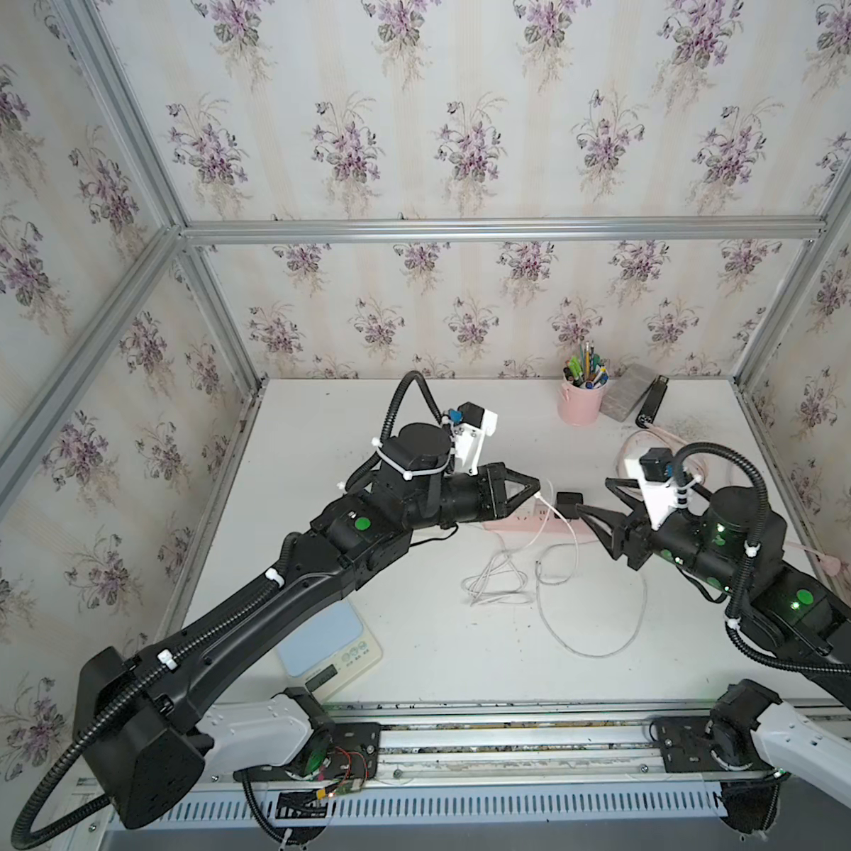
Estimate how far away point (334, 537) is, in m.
0.51
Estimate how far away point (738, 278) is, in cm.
107.7
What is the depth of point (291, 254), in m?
1.01
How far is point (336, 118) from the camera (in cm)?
84.4
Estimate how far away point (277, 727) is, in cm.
57.8
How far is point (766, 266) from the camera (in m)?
1.05
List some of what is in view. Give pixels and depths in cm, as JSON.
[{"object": "aluminium enclosure frame", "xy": [183, 237], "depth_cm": 93.1}, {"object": "pink metal pen bucket", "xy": [579, 406], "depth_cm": 111.4}, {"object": "black stapler", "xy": [656, 391], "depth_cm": 118.8}]
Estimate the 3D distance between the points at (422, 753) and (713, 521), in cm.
54.6
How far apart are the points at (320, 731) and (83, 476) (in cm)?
49.7
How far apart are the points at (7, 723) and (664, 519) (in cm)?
82.1
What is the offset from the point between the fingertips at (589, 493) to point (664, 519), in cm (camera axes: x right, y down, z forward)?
7.0, 2.0, -8.3
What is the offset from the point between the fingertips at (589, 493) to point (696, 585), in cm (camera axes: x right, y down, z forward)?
10.8, 9.8, -8.1
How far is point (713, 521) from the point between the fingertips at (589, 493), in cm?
19.0
